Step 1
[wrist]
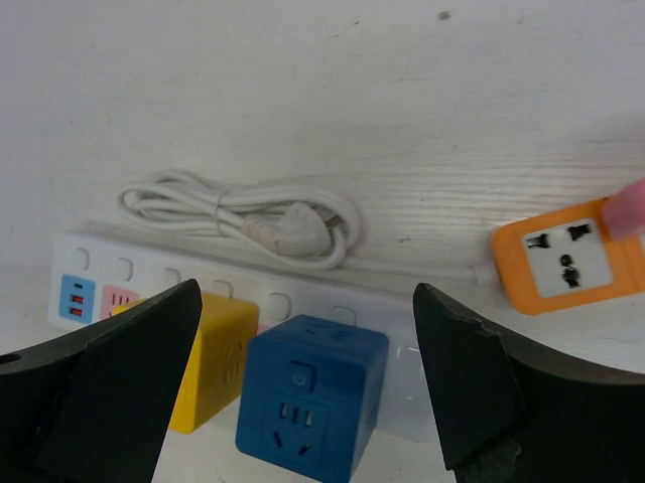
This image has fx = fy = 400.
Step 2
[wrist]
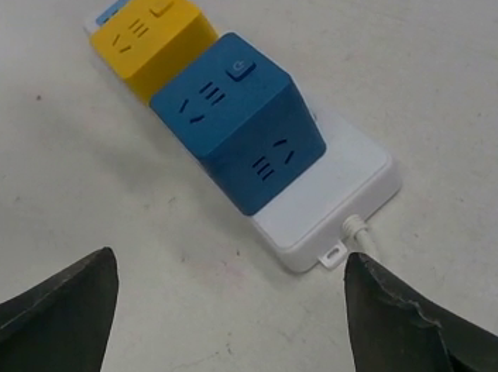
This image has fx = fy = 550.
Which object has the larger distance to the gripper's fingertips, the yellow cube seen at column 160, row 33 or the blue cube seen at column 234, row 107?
yellow cube
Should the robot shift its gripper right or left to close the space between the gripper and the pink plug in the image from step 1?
right
